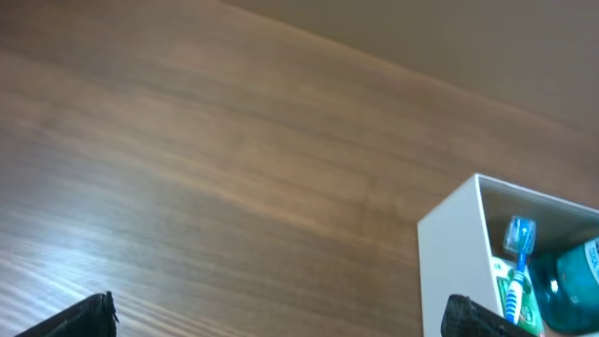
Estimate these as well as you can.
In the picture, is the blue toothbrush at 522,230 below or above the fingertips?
The blue toothbrush at 522,230 appears above the fingertips in the picture.
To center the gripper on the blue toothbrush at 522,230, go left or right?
To center on the blue toothbrush at 522,230, the arm must translate right.
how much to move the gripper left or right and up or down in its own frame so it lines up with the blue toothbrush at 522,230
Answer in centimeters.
Aligning the claw with the blue toothbrush at 522,230 in the gripper frame takes 24.5 centimeters right and 11.5 centimeters down.
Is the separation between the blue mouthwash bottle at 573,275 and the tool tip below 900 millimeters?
yes
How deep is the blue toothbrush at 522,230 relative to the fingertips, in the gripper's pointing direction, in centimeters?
The forward distance from the fingertips along the gripper's axis to the blue toothbrush at 522,230 is 22.1 centimeters.
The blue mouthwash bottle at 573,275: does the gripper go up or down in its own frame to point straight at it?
To aim directly at the blue mouthwash bottle at 573,275, the end effector must shift, in its own frame, down.
